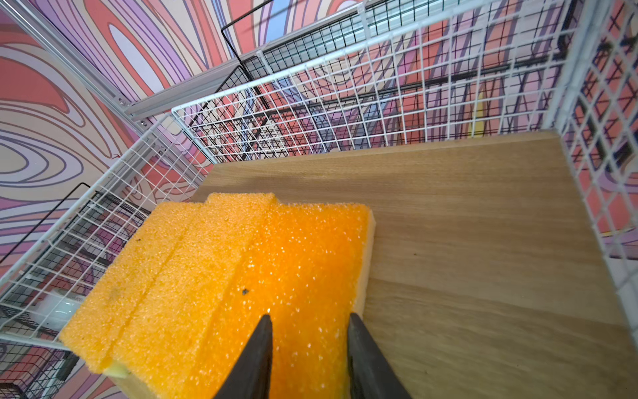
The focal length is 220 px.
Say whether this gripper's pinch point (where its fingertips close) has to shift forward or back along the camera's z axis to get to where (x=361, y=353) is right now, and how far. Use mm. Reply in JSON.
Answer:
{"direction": "back", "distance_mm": 24}

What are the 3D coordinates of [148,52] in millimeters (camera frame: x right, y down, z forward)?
(-315, -275, 446)

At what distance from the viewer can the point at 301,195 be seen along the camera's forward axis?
177mm

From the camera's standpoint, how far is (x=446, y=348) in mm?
88

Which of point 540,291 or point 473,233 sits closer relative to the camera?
point 540,291

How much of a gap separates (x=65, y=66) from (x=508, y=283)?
2.617 ft

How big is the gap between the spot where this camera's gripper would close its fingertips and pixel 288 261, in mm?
32

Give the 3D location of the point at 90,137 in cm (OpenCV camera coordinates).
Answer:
(-51.7, -13.9, 53.6)

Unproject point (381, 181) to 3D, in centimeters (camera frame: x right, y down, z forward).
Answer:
(5.1, -1.1, 15.1)

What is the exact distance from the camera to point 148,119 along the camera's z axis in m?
0.604

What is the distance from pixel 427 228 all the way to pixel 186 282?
146 mm

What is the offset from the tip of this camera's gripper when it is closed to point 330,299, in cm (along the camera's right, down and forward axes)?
(1.1, -0.9, 0.3)

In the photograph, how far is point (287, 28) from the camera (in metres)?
0.331

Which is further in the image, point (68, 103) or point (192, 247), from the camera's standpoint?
point (68, 103)

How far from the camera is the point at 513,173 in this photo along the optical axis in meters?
0.118

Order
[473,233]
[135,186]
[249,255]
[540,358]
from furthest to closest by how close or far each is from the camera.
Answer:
1. [135,186]
2. [249,255]
3. [473,233]
4. [540,358]

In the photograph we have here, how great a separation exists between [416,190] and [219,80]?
1.233ft

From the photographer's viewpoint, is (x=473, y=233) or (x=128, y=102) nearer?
(x=473, y=233)

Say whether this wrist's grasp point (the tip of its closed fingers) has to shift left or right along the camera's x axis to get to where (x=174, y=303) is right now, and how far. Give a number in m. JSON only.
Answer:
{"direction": "left", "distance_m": 0.078}

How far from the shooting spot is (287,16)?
320mm

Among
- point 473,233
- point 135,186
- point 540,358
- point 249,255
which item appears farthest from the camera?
point 135,186

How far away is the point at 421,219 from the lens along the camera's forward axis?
124 millimetres

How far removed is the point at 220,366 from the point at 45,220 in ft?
2.077

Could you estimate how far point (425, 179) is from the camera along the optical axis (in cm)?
13.8

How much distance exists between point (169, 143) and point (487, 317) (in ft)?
2.506

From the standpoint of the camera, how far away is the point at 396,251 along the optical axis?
0.390 ft

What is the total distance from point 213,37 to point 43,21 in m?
0.388
